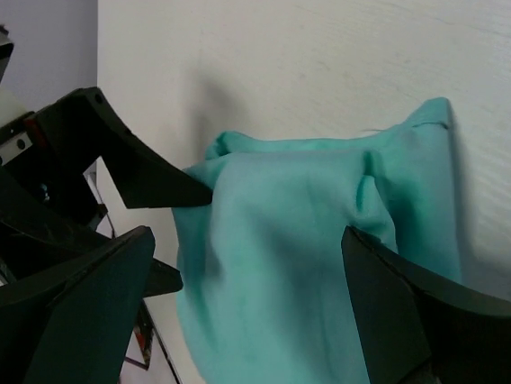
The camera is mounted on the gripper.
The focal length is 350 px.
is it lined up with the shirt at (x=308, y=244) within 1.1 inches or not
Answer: no
